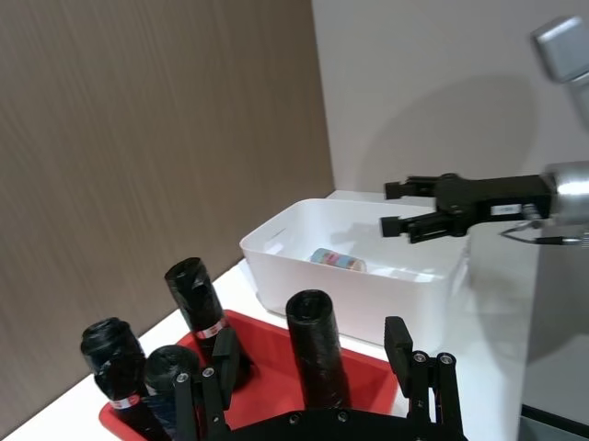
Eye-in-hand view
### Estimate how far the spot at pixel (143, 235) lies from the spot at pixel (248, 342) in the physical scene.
Best guess: 0.234 meters.

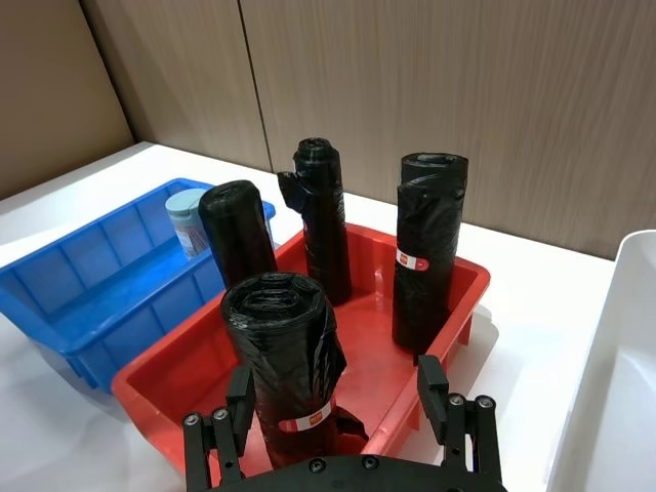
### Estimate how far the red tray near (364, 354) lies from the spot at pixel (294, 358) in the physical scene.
Best guess: 0.184 meters.

